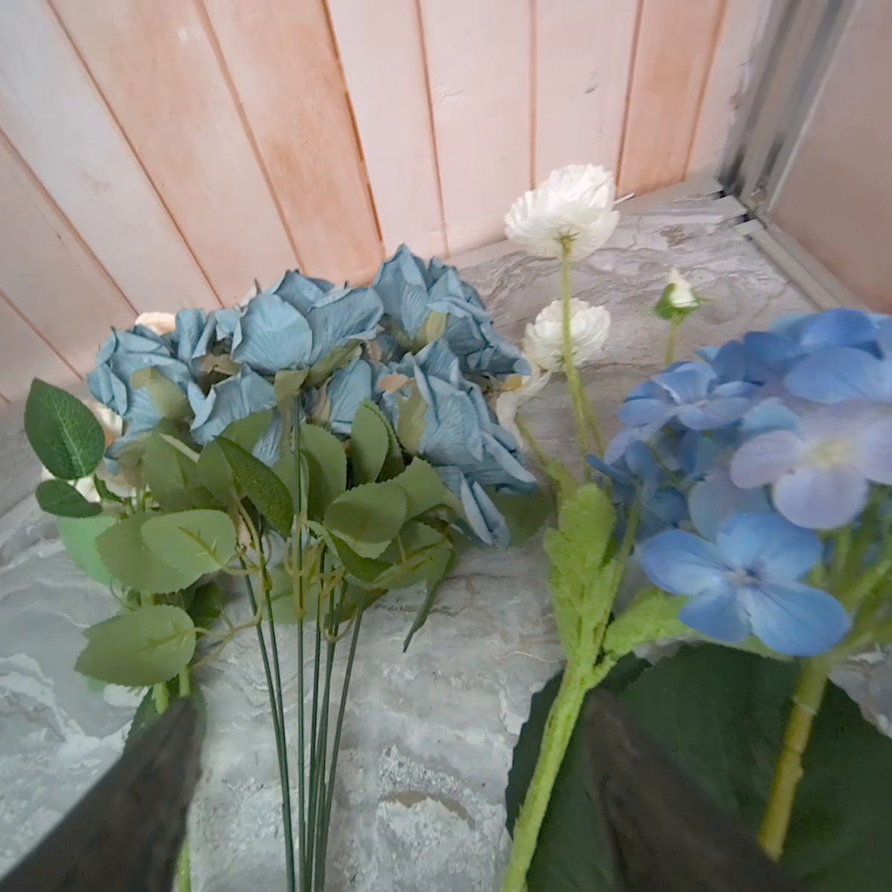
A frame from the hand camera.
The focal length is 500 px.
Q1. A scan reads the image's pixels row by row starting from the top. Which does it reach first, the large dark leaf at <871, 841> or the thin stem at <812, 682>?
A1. the thin stem

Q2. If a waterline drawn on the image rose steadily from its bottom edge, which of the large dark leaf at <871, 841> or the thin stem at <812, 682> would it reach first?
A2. the large dark leaf

